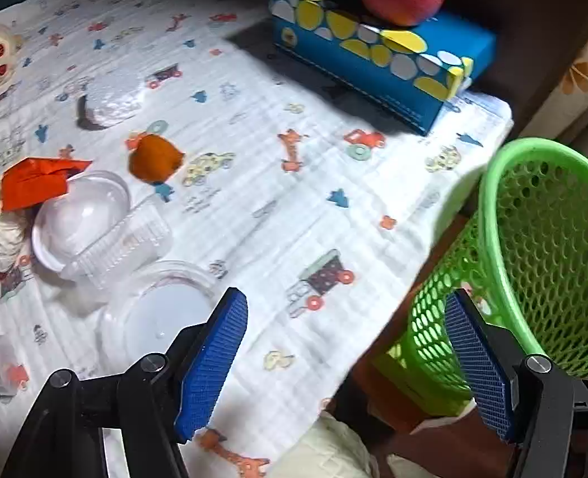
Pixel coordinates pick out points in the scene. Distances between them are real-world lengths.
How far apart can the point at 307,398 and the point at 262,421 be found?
3.3 centimetres

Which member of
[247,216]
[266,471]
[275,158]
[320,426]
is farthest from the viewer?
[320,426]

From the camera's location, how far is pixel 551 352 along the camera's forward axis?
341mm

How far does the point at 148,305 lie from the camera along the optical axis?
22.8 centimetres

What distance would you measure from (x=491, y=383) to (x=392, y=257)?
18.7 centimetres

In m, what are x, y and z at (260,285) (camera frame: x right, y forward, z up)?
(-0.024, 0.240, -0.032)

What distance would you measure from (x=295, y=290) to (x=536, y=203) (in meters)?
0.303

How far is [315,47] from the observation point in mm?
330

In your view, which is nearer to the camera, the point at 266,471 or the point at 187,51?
the point at 266,471

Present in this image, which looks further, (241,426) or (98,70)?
(98,70)

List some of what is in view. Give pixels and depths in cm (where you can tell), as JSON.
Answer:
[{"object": "basket", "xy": [529, 246], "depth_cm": 38.6}, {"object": "orange wrapper", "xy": [39, 179]}, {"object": "orange peel", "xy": [154, 159], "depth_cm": 26.7}, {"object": "blue tissue box", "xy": [378, 50], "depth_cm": 27.5}, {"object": "patterned cloth", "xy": [260, 157], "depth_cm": 29.5}, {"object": "crumpled tissue", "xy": [3, 230]}]

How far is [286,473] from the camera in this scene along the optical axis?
0.862ft

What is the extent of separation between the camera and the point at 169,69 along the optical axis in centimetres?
34.3

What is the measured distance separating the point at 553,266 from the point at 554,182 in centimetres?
13.2

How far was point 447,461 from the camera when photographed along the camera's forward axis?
67.3 centimetres

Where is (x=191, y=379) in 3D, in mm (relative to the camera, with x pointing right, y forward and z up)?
(-24, 72, -32)

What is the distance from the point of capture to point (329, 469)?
0.275m

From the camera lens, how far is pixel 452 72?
0.243 meters
